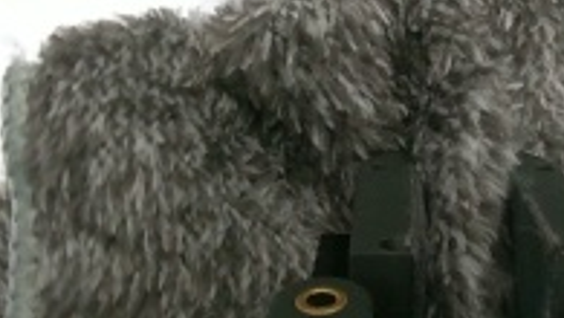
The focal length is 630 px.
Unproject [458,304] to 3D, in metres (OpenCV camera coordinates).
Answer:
(0.025, 0.020, 0.084)

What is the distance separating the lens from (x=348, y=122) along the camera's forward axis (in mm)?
104

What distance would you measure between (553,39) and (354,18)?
37mm

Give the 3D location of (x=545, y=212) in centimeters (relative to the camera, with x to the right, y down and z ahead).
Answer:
(3.5, 0.7, 7.9)

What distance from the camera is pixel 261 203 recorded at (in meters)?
0.112

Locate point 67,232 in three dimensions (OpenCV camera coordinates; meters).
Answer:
(-0.034, 0.012, 0.111)

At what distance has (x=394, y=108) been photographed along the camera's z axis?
104 mm

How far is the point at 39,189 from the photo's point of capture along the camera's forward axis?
0.371 ft

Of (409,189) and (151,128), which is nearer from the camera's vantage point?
(409,189)

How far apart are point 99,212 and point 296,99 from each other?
37 millimetres

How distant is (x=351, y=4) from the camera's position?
0.108 m

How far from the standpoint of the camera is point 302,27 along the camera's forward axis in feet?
0.350

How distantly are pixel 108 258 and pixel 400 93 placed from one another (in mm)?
55

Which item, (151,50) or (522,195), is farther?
(151,50)

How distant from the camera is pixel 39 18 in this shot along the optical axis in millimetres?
189

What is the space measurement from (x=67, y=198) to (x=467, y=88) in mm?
68

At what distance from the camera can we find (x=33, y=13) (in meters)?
0.191

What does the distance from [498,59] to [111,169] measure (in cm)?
6.7

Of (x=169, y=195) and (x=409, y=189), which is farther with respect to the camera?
(x=169, y=195)

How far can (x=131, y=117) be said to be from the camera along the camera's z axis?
0.115 meters

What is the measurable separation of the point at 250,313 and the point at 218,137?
0.031 meters
